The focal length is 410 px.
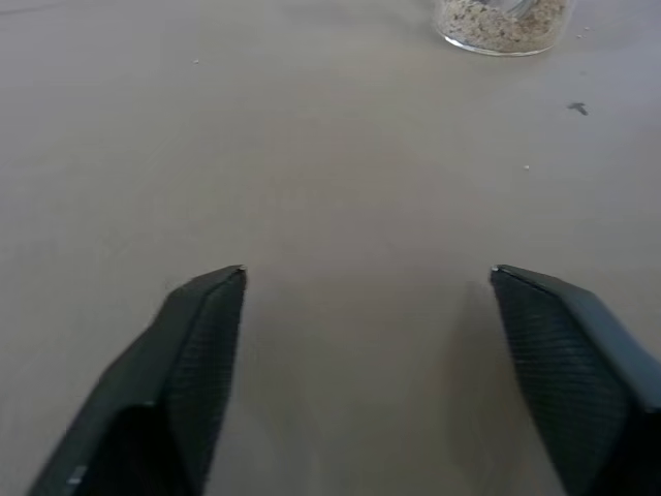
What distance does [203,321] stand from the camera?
7.1 centimetres

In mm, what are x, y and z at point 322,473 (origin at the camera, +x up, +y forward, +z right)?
(-44, 79, -1)

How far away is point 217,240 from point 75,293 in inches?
1.56

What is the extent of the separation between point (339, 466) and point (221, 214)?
0.079m

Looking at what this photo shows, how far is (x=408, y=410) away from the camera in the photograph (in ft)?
0.286

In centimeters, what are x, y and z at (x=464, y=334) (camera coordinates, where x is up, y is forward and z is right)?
(-2.0, 9.9, 3.3)

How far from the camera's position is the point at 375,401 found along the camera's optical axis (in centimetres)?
8.8

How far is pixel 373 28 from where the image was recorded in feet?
0.701

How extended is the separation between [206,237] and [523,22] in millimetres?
174

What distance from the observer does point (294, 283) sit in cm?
10.8

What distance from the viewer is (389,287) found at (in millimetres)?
108

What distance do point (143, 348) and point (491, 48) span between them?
20.0cm

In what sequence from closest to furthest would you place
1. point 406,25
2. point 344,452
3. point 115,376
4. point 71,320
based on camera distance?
point 115,376 < point 344,452 < point 71,320 < point 406,25

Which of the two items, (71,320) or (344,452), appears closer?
(344,452)

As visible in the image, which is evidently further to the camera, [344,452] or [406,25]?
[406,25]

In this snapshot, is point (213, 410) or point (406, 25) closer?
point (213, 410)

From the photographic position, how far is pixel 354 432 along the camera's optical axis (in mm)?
84

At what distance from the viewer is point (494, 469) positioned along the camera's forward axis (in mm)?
78

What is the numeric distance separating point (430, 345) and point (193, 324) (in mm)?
56

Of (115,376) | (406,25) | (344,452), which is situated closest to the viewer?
(115,376)

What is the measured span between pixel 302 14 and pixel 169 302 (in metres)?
0.203

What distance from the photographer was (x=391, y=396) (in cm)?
8.9

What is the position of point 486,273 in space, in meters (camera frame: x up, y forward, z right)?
(-0.006, 0.109, 0.042)
